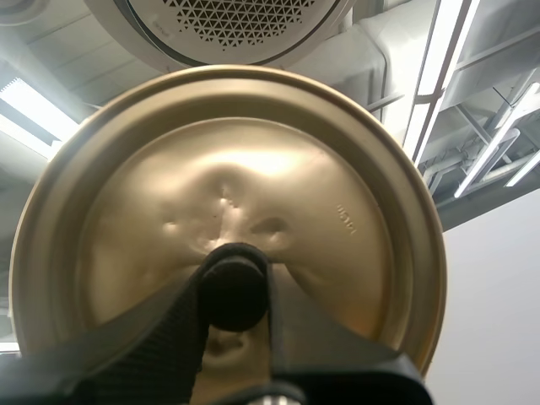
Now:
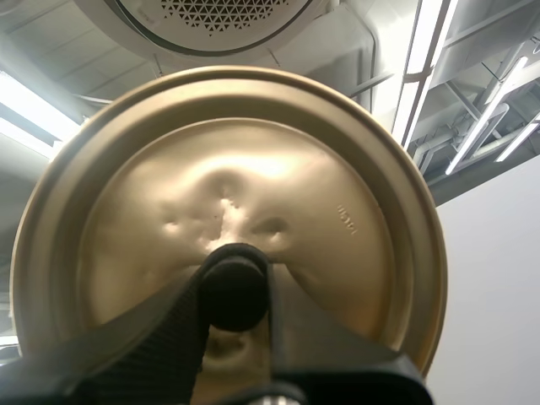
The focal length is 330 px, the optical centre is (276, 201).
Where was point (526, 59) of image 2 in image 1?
[537, 85]
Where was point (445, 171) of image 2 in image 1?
[453, 194]
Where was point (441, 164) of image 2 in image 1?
[450, 187]
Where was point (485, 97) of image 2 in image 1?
[496, 121]
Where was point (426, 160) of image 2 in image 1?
[435, 182]
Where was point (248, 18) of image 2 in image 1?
[261, 35]
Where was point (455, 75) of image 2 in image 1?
[466, 98]
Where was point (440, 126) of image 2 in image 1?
[450, 148]
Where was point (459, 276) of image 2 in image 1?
[475, 305]
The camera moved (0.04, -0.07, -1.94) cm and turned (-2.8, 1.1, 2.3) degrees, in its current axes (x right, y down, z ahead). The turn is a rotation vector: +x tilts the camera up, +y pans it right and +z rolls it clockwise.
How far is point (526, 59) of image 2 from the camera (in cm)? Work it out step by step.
In image 1: (537, 85)
Lens distortion: small
Corrected for the turn = (537, 85) rotated by (2.8, -1.1, -2.3) degrees = (527, 58)
Disparity in x = 527 − 526 = 1 px, too small to triangulate
Depth by eye ≈ 297.4 cm
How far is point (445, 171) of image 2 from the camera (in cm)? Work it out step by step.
In image 1: (453, 194)
Lens distortion: small
Corrected for the turn = (453, 194) rotated by (2.8, -1.1, -2.3) degrees = (445, 171)
Disparity in x = 445 − 445 = 0 px, too small to triangulate
Depth by eye ≈ 561.9 cm
